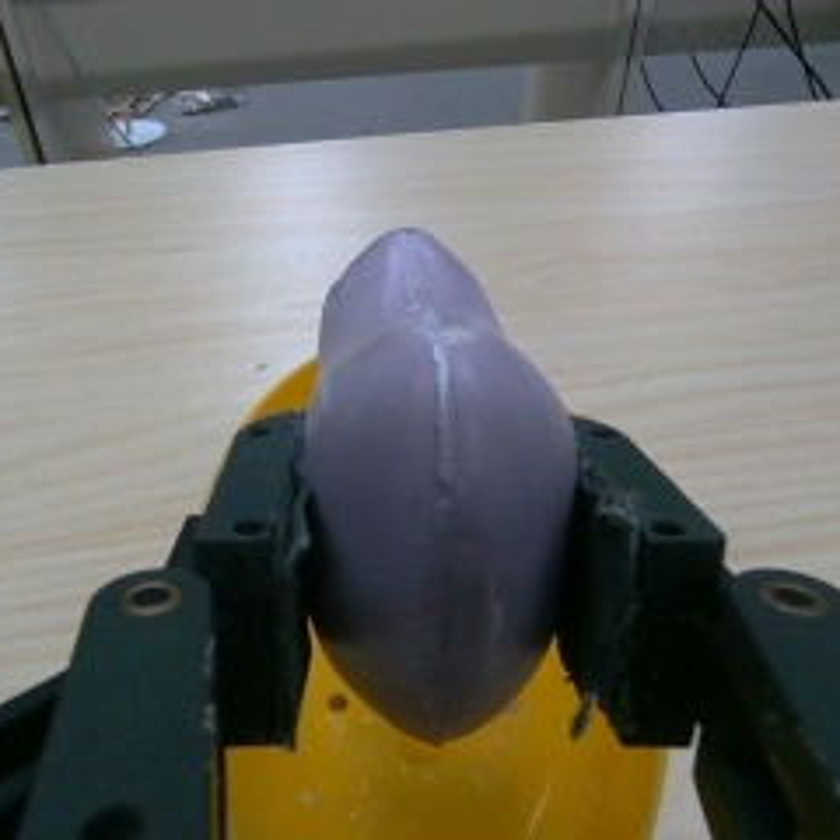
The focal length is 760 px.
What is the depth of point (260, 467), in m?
0.089
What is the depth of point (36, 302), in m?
0.286
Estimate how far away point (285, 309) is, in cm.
28.1
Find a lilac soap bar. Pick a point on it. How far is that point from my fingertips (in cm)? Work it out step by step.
Where the fingertips would meet: at (429, 470), depth ≈ 11.4 cm
Lilac soap bar: at (439, 449), depth ≈ 7.6 cm
Forward = object depth - fingertip depth = 7.6 - 11.4 = -3.8 cm
Right of the fingertips ≈ -0.2 cm
Down from the fingertips ≈ -0.5 cm
Distance = sqrt(forward^2 + right^2 + down^2) = sqrt((-3.8)^2 + (-0.2)^2 + (-0.5)^2) = 3.8 cm
